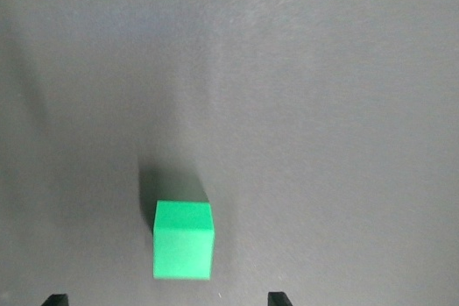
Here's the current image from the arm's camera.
I'm wondering whether the green cube is less wide than 2 inches. Yes or no? yes
